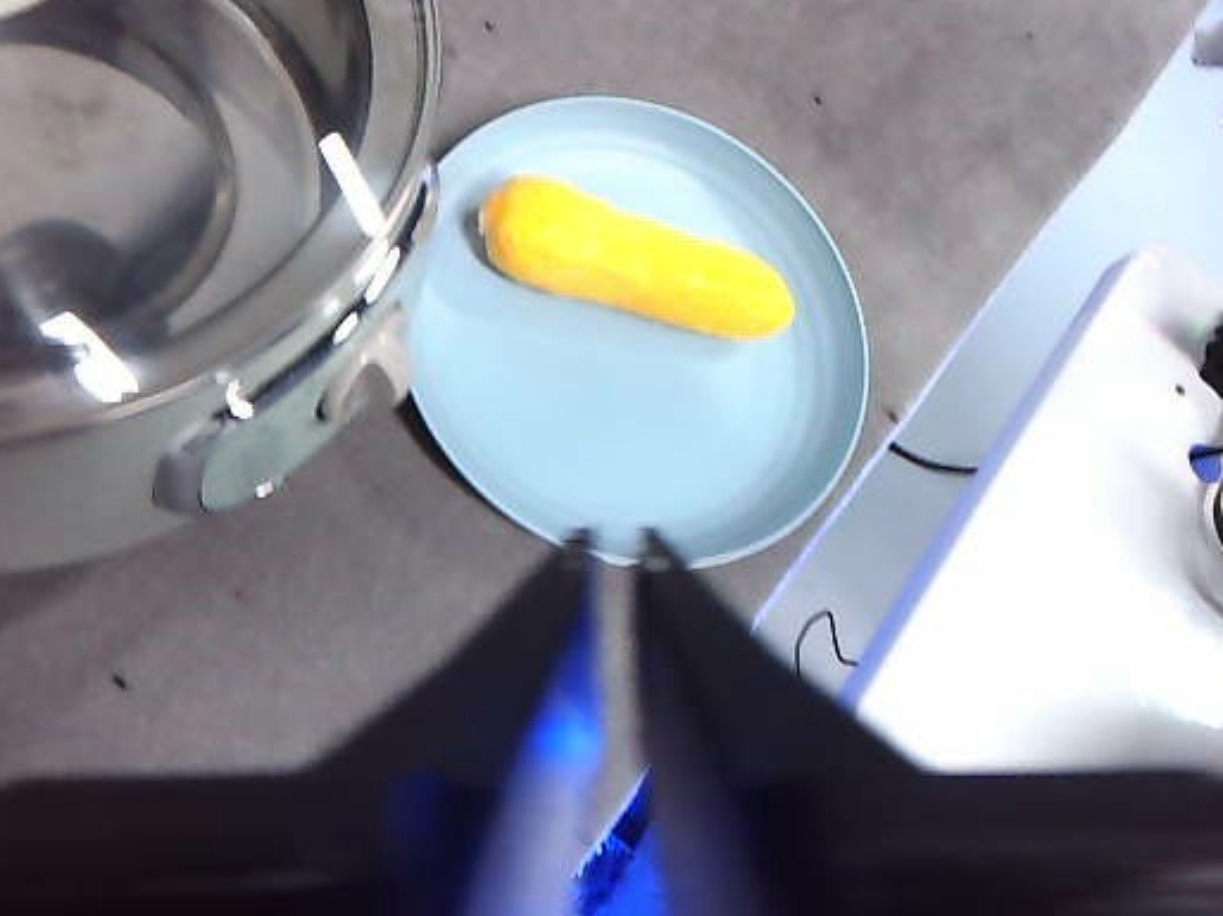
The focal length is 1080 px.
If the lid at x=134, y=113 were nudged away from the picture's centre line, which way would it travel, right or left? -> left
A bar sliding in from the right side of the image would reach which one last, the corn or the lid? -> the lid
